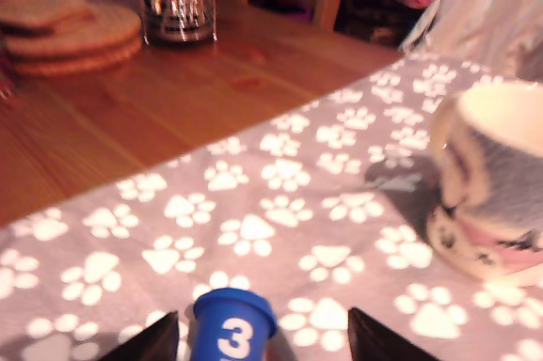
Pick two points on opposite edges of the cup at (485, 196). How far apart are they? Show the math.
Actual size ≈ 10.3 cm
Edges: (485, 83), (485, 280)
Apparent size = 280 - 83 = 197 px
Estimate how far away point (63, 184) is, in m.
0.29
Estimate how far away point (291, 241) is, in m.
0.24
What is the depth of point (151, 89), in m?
0.41
